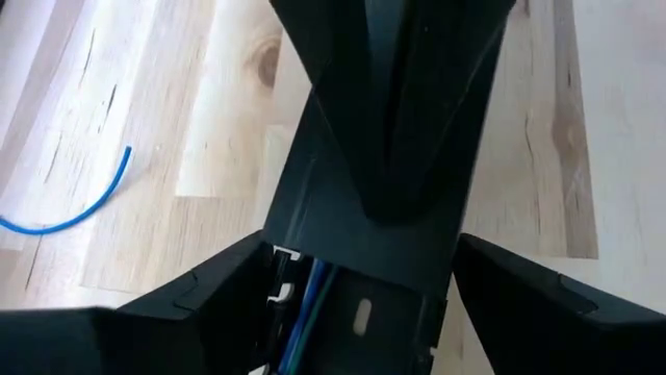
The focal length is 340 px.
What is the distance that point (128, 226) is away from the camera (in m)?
0.170

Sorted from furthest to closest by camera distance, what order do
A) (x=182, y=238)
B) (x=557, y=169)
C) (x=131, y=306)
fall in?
(x=182, y=238) > (x=557, y=169) > (x=131, y=306)

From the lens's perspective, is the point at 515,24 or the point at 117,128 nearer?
the point at 515,24

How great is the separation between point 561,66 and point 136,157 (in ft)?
0.691

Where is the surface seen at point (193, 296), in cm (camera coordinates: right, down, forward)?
(-2.7, 2.0, 6.4)

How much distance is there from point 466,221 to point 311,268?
69 millimetres

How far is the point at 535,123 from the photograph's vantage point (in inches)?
5.36

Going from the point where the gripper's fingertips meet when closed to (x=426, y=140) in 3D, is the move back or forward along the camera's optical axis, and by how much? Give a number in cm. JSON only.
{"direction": "back", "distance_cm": 3.8}

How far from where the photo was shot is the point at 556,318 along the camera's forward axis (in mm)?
64

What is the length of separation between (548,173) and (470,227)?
0.037 meters

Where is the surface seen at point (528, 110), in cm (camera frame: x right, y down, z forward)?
(8.0, -3.3, 13.9)

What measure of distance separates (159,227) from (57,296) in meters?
0.063

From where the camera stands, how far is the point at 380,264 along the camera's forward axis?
0.296ft

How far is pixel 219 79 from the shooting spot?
0.184 m

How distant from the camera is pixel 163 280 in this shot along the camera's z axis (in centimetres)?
15.6

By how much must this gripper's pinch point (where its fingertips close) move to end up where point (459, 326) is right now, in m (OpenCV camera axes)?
(0.035, 0.030, 0.011)

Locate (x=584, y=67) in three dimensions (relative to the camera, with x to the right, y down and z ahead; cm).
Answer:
(10.3, -5.1, 13.8)

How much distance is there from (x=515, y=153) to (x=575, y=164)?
21mm

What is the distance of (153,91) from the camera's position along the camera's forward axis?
19.4 centimetres

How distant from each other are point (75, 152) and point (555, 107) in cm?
24.9

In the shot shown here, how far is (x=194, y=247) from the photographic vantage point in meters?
0.157

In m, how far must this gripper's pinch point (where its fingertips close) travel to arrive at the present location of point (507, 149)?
0.074

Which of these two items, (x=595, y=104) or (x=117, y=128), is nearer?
(x=595, y=104)

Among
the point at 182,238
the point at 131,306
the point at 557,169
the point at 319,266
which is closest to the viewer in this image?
the point at 131,306

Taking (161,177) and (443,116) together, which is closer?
(443,116)

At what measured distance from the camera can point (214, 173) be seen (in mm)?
167

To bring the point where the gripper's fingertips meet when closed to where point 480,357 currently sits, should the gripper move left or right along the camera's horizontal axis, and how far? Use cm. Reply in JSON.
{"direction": "right", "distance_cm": 4.0}
